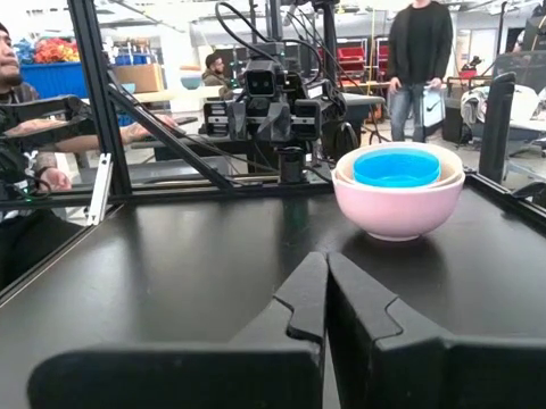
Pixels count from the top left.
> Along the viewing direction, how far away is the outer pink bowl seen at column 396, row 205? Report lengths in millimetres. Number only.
453
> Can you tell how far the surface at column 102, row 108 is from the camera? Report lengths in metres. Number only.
0.668
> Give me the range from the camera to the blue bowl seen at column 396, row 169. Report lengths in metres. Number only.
0.583
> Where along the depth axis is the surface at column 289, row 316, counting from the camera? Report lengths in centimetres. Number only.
6.7
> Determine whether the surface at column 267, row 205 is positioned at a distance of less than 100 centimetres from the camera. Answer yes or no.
Yes
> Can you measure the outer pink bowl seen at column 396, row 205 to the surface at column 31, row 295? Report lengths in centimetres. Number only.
45.9
